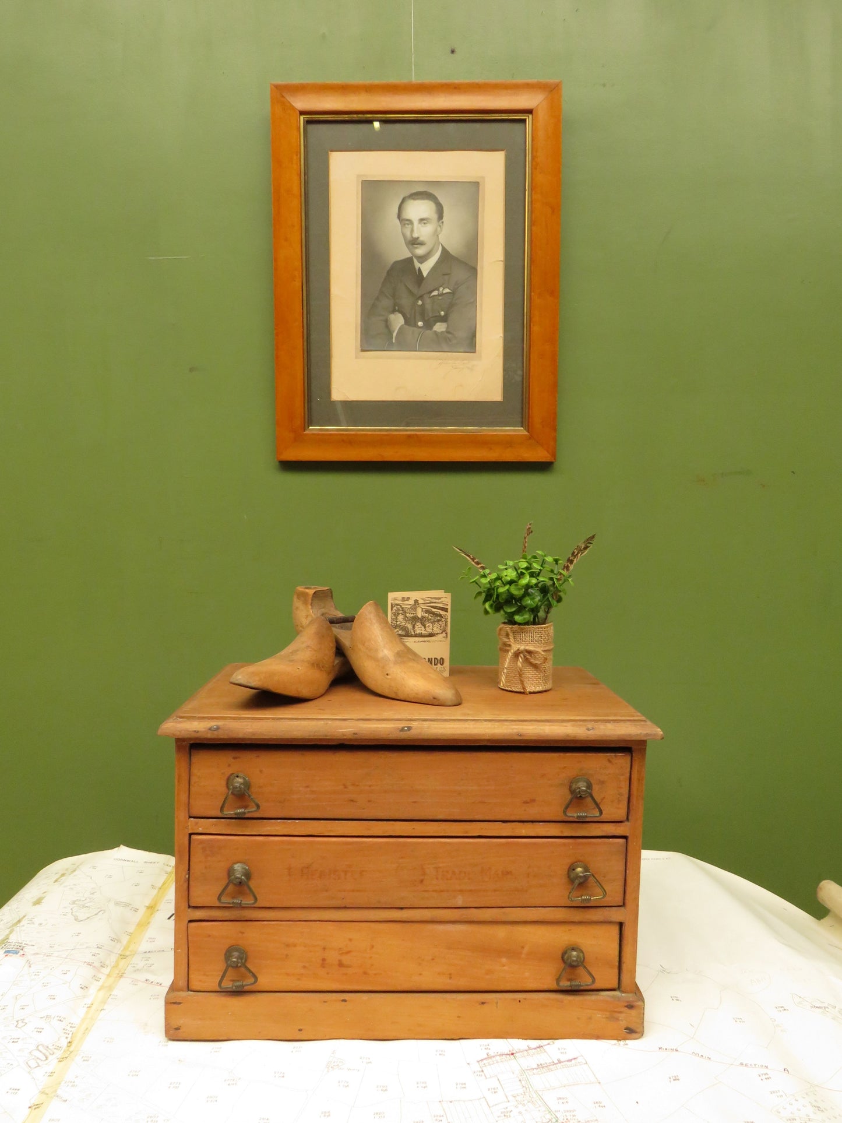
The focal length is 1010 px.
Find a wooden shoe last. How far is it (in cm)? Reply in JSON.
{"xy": [391, 661], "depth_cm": 98.6}
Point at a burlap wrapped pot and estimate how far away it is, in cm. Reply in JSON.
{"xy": [525, 658], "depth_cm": 101.2}
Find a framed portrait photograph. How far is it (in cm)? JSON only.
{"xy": [416, 271], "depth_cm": 116.9}
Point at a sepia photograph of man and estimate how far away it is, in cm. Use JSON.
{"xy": [425, 277], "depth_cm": 116.9}
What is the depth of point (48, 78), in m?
1.167
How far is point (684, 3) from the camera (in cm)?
115.4
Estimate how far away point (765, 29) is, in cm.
115.7
